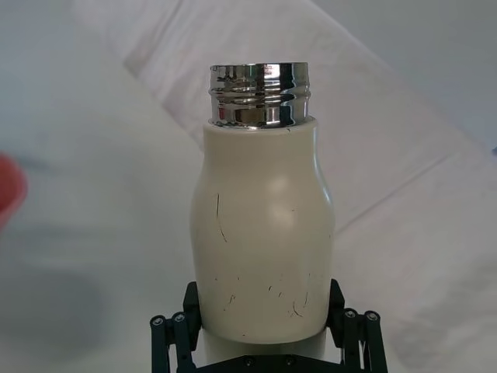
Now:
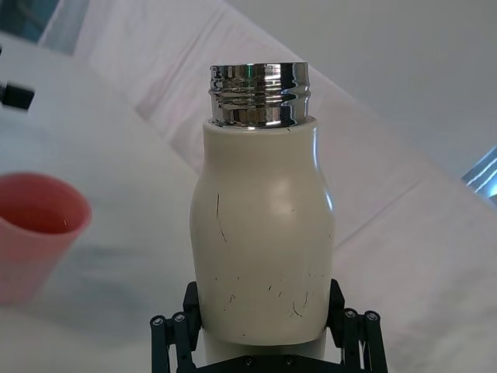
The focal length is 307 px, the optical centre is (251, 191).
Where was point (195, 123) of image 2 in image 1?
[190, 82]
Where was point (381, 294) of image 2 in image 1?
[387, 280]
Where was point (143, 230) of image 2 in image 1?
[119, 203]
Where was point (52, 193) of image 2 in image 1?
out of view
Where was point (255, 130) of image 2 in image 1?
moved
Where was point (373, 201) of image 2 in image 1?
[387, 179]
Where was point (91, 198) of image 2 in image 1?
[56, 164]
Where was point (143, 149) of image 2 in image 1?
[128, 109]
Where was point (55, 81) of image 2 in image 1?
[24, 22]
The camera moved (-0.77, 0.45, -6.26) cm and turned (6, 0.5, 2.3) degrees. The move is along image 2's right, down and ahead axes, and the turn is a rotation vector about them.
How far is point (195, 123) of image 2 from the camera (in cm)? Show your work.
In image 1: (190, 82)
Lens distortion: small
Without the rotation = (190, 82) rotated by (-6, -0.5, -2.3) degrees = (186, 119)
Disparity in x = 186 - 195 = -9 px, too small to triangulate
Estimated depth: about 69.4 cm
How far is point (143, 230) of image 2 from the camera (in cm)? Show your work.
In image 1: (119, 203)
Lens distortion: small
Without the rotation = (119, 203) rotated by (-6, -0.5, -2.3) degrees = (116, 241)
Disparity in x = 116 - 143 = -27 px
Pixels from centre = 116 - 251 = -135 px
Depth = (focal length * move right - pixels from centre * move ahead) / disparity = (307 * (-0.77) - (-135) * (-6.26)) / (-27) = (-236.39 - 845.1) / (-27) = -1081.49 / (-27) = 40.1 cm
